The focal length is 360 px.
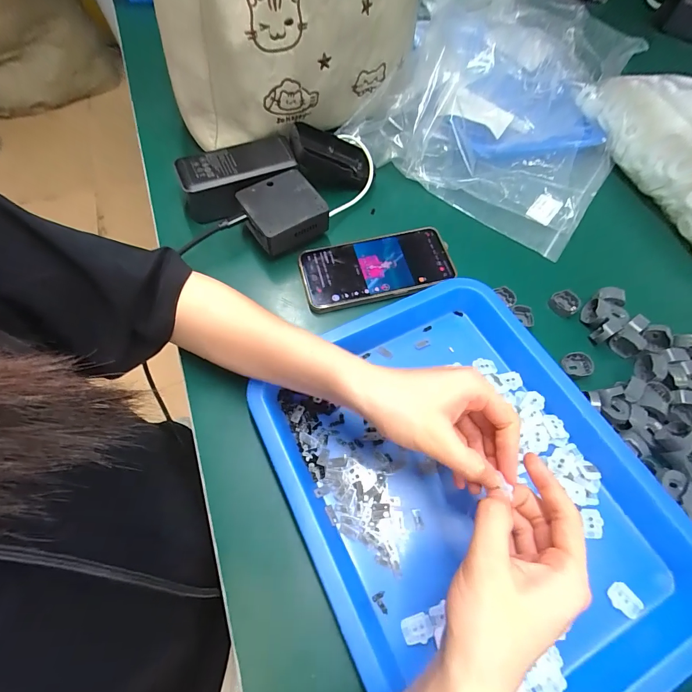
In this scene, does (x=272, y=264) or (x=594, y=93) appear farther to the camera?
(x=594, y=93)

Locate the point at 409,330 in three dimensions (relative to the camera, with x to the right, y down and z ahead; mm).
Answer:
(65, -16, 375)

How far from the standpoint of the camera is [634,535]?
0.297 m

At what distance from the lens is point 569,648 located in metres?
0.261

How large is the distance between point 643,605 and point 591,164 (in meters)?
0.511

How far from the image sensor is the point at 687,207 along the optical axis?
440mm

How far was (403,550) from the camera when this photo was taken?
28.9 centimetres

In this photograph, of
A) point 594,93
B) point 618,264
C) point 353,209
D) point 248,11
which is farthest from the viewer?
point 618,264

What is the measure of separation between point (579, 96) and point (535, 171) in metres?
0.153

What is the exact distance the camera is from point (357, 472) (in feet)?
1.021

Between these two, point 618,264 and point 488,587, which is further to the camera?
point 618,264

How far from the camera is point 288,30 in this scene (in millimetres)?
360

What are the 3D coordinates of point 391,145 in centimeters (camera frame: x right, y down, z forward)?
(5.6, -24.4, 44.4)

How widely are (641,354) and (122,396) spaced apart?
1.504 feet

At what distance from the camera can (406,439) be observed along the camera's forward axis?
9.21 inches

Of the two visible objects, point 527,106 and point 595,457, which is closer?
point 595,457

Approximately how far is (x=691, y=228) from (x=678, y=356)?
7.71 inches

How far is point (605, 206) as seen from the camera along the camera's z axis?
0.549 metres

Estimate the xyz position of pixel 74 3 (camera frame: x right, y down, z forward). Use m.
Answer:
(-1.098, -1.383, 1.475)

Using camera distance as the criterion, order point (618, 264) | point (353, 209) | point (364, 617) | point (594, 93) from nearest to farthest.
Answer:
point (364, 617), point (353, 209), point (594, 93), point (618, 264)

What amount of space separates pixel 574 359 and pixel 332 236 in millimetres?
295

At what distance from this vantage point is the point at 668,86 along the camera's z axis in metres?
0.482

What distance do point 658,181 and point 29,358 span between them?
2.139ft
